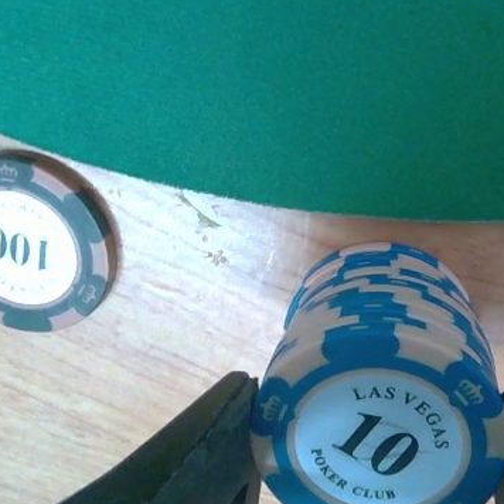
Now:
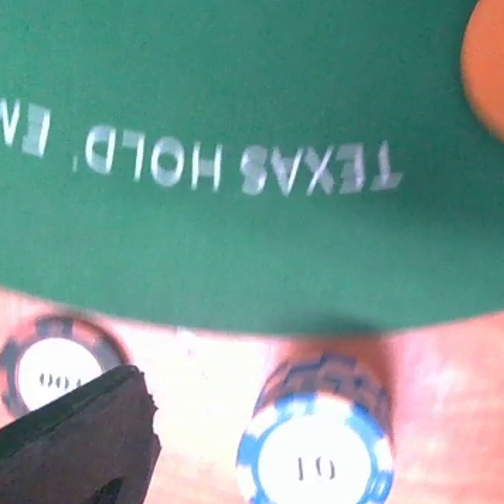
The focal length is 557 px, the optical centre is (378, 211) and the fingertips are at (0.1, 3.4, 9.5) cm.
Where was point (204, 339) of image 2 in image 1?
[222, 201]
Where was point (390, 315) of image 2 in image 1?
[500, 195]
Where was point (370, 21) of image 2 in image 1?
out of view
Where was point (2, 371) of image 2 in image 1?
out of view
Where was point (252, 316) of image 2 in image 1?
[295, 182]
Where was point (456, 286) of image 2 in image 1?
out of view
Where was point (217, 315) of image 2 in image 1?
[243, 176]
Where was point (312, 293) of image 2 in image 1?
[389, 156]
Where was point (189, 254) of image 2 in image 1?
[209, 72]
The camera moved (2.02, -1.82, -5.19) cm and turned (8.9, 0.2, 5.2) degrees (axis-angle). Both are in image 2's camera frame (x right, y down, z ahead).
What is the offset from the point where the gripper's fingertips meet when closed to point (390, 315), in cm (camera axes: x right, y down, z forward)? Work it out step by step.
Same point in image 1: (500, 195)
Lens distortion: small
Without the rotation = (500, 195) rotated by (-8.9, -0.2, -5.2) degrees = (501, 271)
Shift in x = 501 − 390 = 111 px
Pixels from centre = 501 − 378 = 123 px
Depth = (focal length × move right − pixels from centre × move ahead) / shift = (557 × 2.02 − 123 × (-5.19)) / 111 = (1125.14 − (-638.37)) / 111 = 1763.51 / 111 = 15.9 cm
Right of the camera = (x − centre x) × depth / focal length = (390 − 378) × 15.9 / 557 = 0.3 cm
Down from the camera = (y − centre y) × depth / focal length = (315 − 211) × 15.9 / 557 = 3.0 cm
From the fingertips = (right, down, depth) − fingertips = (0.3, 3.0, 15.9) − (0.1, 3.4, 9.5) = (0.2, -0.4, 6.4) cm
Would closing now pinch that exact spot? no
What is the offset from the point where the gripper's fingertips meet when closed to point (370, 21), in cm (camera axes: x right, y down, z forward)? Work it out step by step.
Same point in image 1: out of view, so can't triangulate
Estimated depth ≈ 14.3 cm
Right of the camera = (x − centre x) × depth / focal length = (370 − 378) × 14.3 / 557 = -0.2 cm
Down from the camera = (y − centre y) × depth / focal length = (21 − 211) × 14.3 / 557 = -4.9 cm
From the fingertips = (right, down, depth) − fingertips = (-0.2, -4.9, 14.3) − (0.1, 3.4, 9.5) = (-0.3, -8.3, 4.8) cm
Would closing now pinch that exact spot? no
